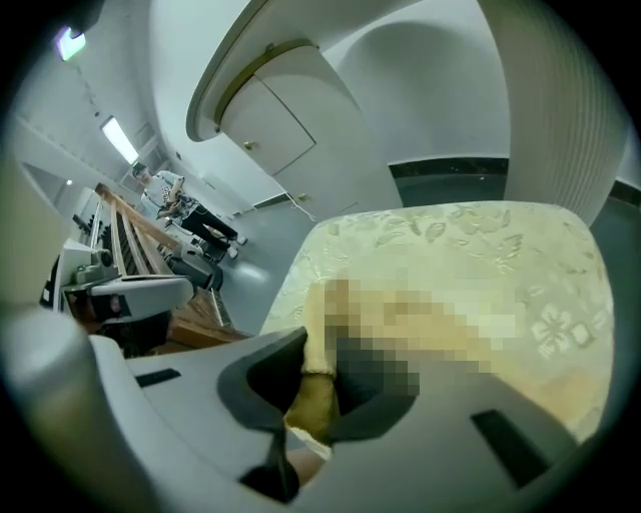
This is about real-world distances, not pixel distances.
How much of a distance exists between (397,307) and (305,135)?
40.3 cm

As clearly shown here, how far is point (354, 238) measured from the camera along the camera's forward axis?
0.518 ft

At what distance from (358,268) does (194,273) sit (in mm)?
1935

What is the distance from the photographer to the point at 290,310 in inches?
6.26

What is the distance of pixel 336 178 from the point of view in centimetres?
40.9

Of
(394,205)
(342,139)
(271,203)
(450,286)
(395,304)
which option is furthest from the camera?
(271,203)

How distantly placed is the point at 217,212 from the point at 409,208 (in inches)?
187.28

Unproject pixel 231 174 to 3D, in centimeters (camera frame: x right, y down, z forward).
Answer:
(-122.9, -109.5, 176.4)

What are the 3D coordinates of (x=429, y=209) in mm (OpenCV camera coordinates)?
(101, -41, 120)

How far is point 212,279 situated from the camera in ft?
5.12

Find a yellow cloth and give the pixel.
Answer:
(312, 396)

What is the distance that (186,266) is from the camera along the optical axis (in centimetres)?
134.4

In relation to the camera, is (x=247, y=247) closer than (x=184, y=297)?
No

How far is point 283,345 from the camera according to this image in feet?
0.26

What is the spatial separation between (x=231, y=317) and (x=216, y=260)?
144.7 centimetres

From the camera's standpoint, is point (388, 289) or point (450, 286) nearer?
point (450, 286)

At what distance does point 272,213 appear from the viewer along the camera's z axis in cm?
181.5

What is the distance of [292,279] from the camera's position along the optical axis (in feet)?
0.61
